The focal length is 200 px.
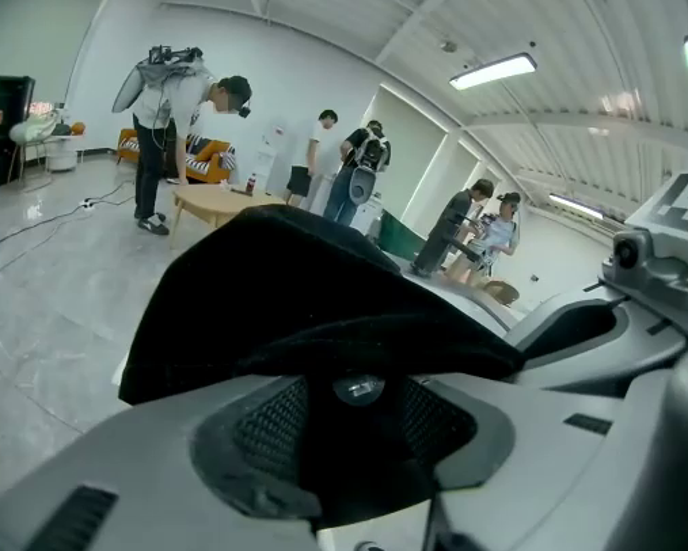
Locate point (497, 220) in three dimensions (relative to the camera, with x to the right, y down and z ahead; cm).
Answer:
(170.3, -60.5, 188.8)

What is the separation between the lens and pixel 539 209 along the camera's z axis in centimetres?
377.4

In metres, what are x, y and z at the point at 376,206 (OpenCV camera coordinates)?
(0.529, -1.130, 3.224)

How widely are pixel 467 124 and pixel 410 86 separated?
4.248 ft

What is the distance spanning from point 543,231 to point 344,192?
5.183 metres

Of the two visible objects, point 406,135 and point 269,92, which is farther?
point 406,135

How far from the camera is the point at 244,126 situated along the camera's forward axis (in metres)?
2.564

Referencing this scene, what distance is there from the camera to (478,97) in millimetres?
2116

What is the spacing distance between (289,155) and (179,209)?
2326mm

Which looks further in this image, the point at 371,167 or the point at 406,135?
the point at 406,135

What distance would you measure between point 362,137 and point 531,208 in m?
4.974

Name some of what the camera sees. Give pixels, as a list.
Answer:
- bag [319, 291]

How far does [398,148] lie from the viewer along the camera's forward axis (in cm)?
325.7

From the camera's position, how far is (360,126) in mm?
2884

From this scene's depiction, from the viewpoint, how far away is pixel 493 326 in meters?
0.466

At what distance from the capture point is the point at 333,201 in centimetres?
282.1

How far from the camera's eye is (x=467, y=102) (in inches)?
95.08

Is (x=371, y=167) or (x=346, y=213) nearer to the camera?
(x=371, y=167)
